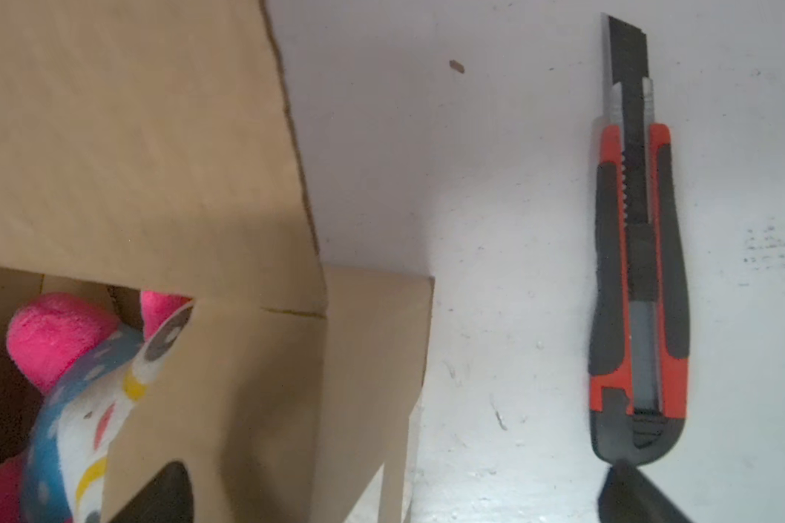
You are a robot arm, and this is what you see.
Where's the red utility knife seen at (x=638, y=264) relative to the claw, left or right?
Right
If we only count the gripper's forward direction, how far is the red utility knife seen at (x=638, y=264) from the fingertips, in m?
0.122m
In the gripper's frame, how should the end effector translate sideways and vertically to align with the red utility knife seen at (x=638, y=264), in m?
Right 0.107m, then down 0.035m
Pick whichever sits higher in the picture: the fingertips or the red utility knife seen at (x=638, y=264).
The red utility knife seen at (x=638, y=264)
